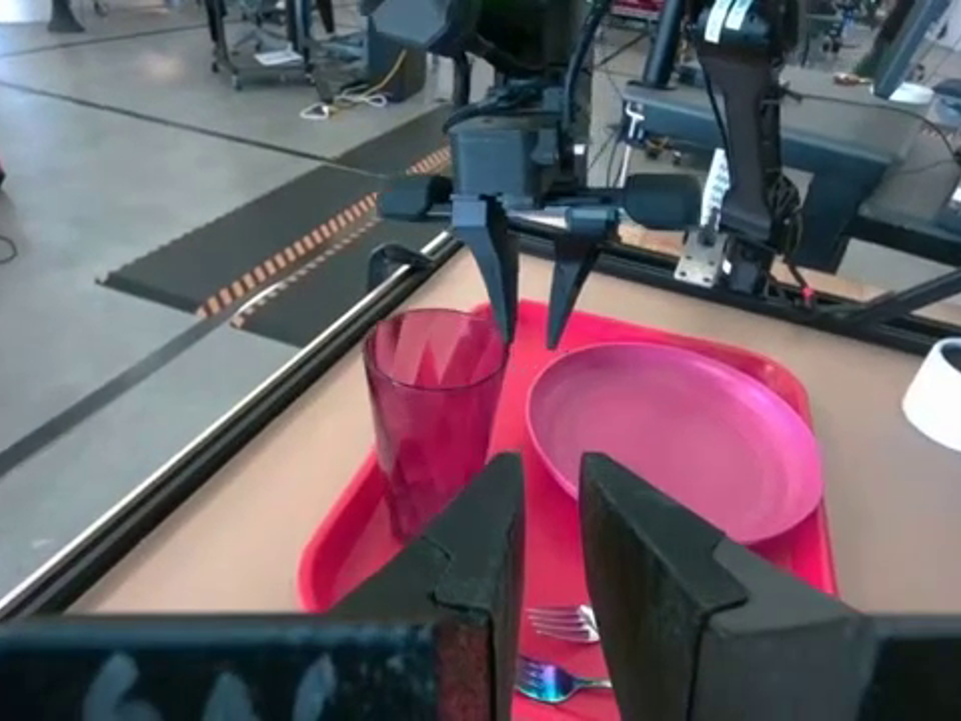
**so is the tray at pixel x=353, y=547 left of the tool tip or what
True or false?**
True.

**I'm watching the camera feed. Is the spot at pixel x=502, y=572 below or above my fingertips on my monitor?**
Below.

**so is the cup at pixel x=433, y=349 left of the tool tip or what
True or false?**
True.

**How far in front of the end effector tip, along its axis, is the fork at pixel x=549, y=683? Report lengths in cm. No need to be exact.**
About 21 cm.

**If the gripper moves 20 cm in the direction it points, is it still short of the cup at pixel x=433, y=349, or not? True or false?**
True.

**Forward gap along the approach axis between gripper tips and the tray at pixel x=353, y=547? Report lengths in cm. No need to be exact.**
About 31 cm.

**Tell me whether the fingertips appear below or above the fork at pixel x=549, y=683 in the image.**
Above.

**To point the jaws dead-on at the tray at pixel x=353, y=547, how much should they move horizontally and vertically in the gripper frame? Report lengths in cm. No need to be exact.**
12 cm left, then 23 cm down.

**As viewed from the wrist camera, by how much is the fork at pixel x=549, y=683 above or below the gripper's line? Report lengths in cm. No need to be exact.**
26 cm down.

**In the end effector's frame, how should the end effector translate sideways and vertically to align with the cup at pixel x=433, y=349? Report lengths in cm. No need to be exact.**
5 cm left, then 8 cm down.

